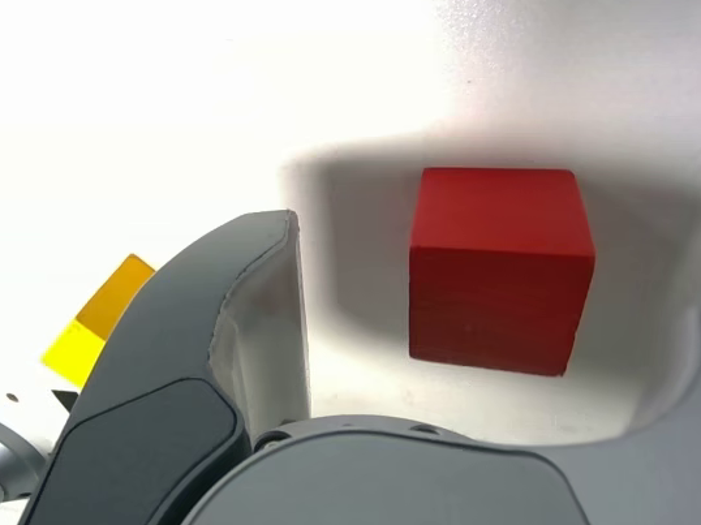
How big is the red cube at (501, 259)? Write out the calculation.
True size ≈ 5.4 cm
Edge pixels: (489, 367), (512, 170)
Size in the image = √((512 − 489)² + (367 − 170)²) = 198 px
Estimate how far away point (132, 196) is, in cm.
18.9
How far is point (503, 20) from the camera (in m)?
0.122
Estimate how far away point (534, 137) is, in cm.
13.6
